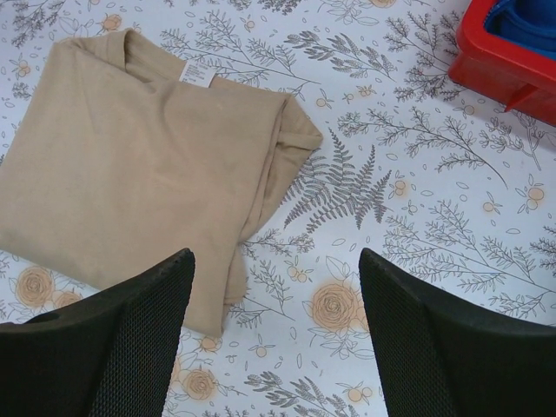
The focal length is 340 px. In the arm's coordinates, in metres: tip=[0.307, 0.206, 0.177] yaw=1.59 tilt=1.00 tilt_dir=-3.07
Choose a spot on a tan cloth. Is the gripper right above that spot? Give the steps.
Tan cloth: at (134, 165)
Spot straight below the gripper: (294, 256)
Gap right in the picture ~ -0.139 m
Gap up in the picture ~ 0.079 m
Picture right, in the arm's axes = (cos(yaw), sin(yaw)) = (cos(1.59), sin(1.59)) = (-0.019, 1.000)
Picture up, in the arm's axes = (-sin(yaw), cos(yaw)) = (-1.000, -0.019)
Move = gap right * picture right + gap up * picture up = -0.139 * (-0.019, 1.000) + 0.079 * (-1.000, -0.019) = (-0.076, -0.141) m
Target = tip + move = (0.307, 0.206) + (-0.076, -0.141) = (0.231, 0.065) m
Distance to move = sqrt((-0.076)**2 + (-0.141)**2) = 0.160 m
Lined up (within 0.02 m)? 0.160 >= 0.02, so no
